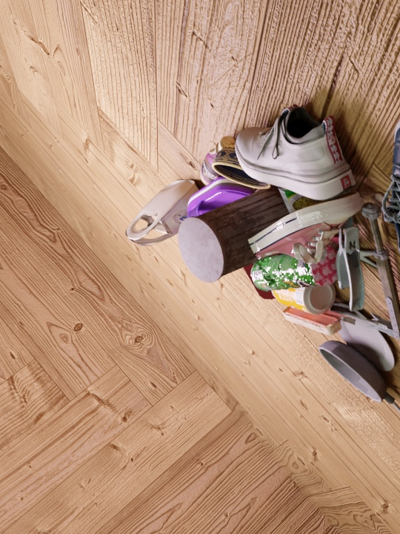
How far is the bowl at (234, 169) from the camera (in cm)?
122.8
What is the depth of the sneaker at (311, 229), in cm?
109.3
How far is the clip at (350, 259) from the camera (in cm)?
117.6
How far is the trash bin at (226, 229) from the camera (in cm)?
126.1
